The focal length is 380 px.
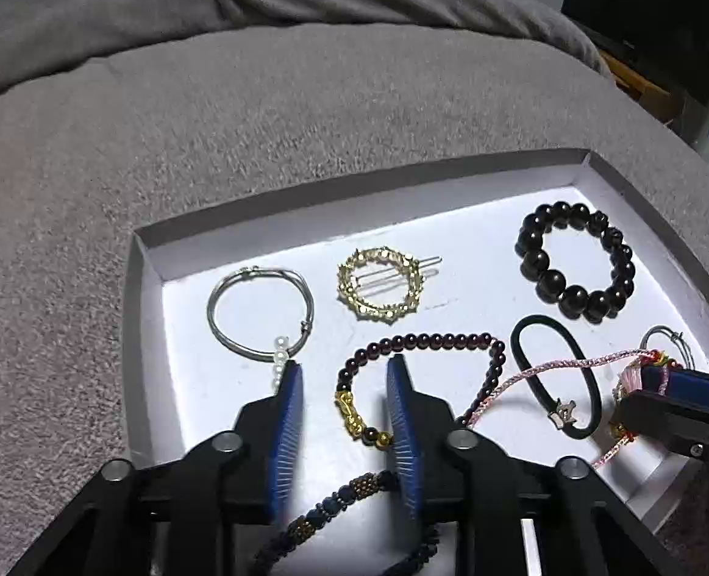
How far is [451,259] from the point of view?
0.618ft

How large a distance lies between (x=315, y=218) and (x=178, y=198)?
3.61 inches

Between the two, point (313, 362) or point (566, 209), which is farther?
point (566, 209)

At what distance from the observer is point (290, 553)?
0.10m

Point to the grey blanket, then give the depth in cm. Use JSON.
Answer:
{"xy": [164, 119], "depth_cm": 25.8}

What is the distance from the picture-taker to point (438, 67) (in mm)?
368

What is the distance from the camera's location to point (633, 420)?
110mm

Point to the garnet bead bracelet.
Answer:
(426, 345)

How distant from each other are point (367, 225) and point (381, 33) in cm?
40.2

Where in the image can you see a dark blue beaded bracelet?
(341, 552)

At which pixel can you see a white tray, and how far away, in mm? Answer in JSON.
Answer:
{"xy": [469, 180], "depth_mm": 199}

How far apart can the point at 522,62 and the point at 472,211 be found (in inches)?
15.70

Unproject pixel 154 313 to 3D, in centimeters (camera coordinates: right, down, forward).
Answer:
(-8.5, 1.1, 14.4)

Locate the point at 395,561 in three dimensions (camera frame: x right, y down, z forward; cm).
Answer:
(1.4, 9.4, 10.3)

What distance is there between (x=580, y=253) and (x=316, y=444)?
0.18 metres

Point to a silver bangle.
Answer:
(258,311)

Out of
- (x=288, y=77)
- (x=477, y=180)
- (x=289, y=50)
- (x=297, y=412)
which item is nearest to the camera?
(x=297, y=412)

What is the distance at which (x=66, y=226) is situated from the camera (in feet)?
0.60

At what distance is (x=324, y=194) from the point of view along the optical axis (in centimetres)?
17.0

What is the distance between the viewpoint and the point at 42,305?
0.15m

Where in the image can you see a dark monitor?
(651, 9)

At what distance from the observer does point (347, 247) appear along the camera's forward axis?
0.19 meters

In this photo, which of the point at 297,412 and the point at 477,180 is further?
the point at 477,180
